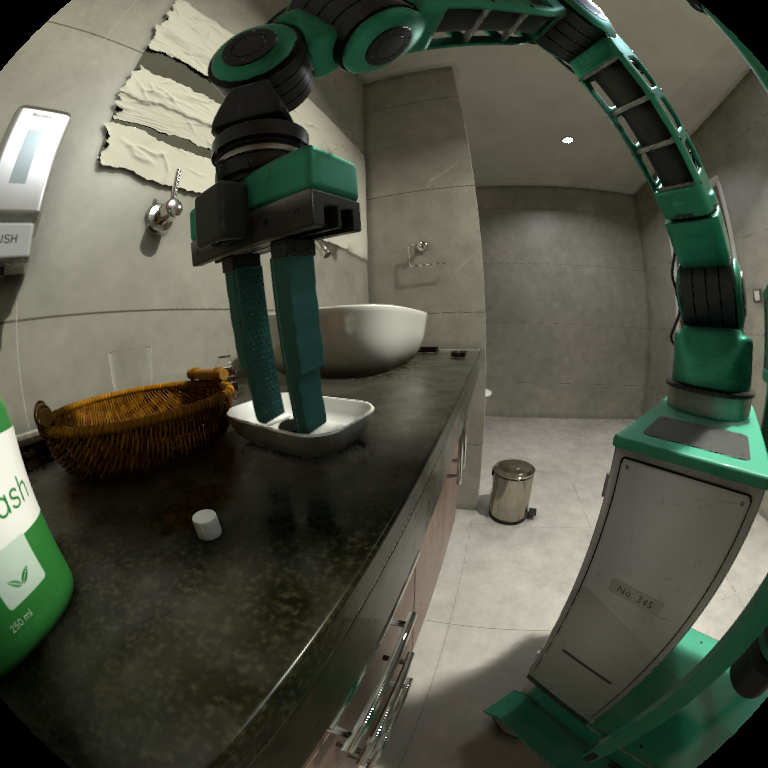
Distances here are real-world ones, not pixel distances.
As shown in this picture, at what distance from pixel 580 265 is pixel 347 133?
8.207 ft

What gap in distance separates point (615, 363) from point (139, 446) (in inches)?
133.45

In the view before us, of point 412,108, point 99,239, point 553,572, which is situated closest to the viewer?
point 99,239

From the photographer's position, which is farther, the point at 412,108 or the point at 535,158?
the point at 535,158

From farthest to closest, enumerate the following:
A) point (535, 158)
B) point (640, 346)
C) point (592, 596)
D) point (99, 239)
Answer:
point (640, 346)
point (535, 158)
point (99, 239)
point (592, 596)

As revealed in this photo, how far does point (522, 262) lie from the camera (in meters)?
2.578

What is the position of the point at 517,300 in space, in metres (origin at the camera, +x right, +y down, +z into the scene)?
(1.319, -0.825, 2.672)

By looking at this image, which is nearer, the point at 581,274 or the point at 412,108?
the point at 412,108

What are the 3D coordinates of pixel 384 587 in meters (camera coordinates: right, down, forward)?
(0.000, 0.102, 0.126)

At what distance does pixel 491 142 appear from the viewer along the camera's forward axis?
1722 millimetres

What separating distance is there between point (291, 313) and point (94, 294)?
45.5cm

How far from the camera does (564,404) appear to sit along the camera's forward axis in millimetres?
2671

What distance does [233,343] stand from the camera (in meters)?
0.638

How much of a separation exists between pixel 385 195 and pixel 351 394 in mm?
1240

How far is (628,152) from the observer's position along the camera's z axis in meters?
1.309

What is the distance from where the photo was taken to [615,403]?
2.458 m

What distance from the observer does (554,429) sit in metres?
2.409

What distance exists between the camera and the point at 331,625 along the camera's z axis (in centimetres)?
7.4

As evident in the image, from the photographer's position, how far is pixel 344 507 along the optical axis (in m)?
0.144

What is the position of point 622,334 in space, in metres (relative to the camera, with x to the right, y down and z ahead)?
(2.417, -0.502, 2.323)

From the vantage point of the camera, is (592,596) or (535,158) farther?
(535,158)

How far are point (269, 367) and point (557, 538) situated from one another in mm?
1384

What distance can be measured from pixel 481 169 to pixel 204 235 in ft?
9.810
